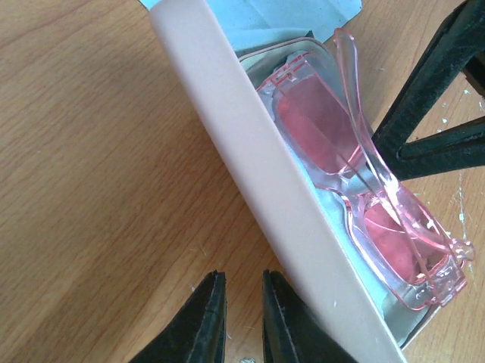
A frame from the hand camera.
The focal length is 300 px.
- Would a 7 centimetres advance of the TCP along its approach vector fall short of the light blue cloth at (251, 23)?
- Yep.
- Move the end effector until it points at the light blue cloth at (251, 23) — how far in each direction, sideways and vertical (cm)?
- 0.4 centimetres to the right / 8.4 centimetres up.
